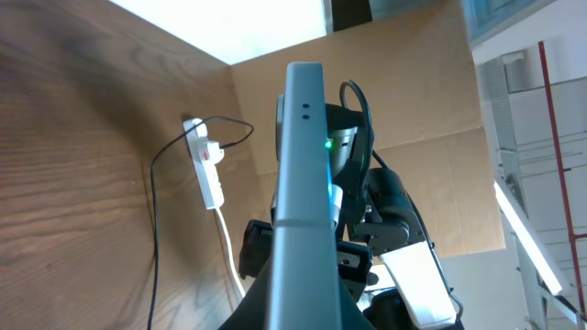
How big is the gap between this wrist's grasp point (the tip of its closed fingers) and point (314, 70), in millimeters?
75

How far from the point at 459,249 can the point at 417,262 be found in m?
0.827

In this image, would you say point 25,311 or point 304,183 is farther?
point 25,311

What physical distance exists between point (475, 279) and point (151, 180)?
412.5cm

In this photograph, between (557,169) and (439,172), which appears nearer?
(439,172)

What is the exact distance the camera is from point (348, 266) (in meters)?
0.237

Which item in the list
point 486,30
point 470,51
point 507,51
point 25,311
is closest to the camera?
point 25,311

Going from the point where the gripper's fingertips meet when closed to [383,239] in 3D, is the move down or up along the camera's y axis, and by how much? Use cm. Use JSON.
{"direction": "down", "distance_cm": 4.1}

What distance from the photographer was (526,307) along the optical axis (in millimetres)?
3508

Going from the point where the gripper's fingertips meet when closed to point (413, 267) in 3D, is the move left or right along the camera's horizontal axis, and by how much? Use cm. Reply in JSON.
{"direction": "right", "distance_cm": 13.5}

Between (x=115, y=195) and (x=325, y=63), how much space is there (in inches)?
30.79

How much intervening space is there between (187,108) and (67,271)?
446 mm

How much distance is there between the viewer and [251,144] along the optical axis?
1.107m

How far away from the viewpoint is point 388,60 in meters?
0.963

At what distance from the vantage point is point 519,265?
136.48 inches

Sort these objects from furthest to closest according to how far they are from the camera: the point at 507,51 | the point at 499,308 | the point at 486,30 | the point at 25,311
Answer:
the point at 499,308 → the point at 507,51 → the point at 486,30 → the point at 25,311

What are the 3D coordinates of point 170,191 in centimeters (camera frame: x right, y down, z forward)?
(-23.7, 4.8, 56.3)

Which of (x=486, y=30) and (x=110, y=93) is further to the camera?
(x=486, y=30)

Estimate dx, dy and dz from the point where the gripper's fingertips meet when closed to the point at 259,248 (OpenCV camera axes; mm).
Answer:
(-28, 33, 143)

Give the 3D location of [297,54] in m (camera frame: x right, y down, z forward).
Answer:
(0.008, -0.379, 1.015)

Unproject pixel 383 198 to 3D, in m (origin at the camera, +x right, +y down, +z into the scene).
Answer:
(0.090, 0.033, 0.302)

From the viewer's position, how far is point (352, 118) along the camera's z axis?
279 millimetres

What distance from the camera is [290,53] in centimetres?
101.9

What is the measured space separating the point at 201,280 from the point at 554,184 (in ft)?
12.044

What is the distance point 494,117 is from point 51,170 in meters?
3.966

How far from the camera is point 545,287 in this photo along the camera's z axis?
319.8 centimetres

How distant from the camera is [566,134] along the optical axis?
282.4 centimetres
